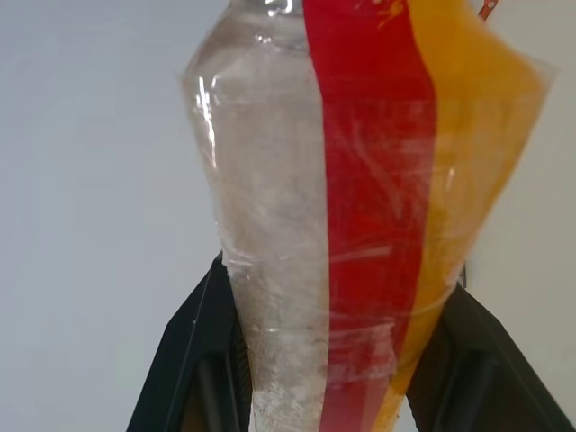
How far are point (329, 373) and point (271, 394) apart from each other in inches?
0.60

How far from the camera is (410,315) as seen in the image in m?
0.07

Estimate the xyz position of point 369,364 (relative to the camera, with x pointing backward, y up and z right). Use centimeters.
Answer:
(-6.7, -2.8, 1.5)

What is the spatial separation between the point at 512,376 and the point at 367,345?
0.03m

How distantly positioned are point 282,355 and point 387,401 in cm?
2.4

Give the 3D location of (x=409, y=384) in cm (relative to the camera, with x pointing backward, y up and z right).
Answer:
(-7.3, -3.5, 2.5)

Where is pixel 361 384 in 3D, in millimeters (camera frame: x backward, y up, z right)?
(-69, -33, 14)

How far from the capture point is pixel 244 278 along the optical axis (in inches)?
2.65

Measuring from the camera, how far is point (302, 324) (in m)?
0.07

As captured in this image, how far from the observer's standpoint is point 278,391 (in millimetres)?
74

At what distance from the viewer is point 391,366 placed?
0.07m

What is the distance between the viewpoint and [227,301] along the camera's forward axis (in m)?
0.07

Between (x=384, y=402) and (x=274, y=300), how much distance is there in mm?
32

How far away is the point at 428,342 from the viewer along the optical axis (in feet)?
0.22

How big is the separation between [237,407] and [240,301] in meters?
0.02

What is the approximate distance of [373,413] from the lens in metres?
0.07

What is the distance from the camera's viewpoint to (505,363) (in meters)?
0.06
